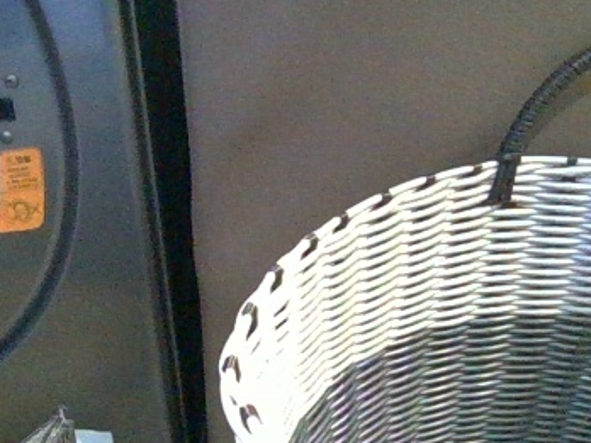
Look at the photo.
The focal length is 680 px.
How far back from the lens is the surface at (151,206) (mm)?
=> approx. 470 mm
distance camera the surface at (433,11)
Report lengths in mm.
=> approx. 415 mm
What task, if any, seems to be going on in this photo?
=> Unclear, possibly handling a woven basket
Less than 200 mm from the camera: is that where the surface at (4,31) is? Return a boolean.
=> false
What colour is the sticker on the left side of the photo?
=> The sticker is orange.
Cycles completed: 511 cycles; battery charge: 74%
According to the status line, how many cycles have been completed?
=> 511 cycles
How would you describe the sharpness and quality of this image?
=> Grainy and slightly soft
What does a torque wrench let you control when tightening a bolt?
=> The amount of torque applied
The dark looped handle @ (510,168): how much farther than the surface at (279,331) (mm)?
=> approx. 106 mm
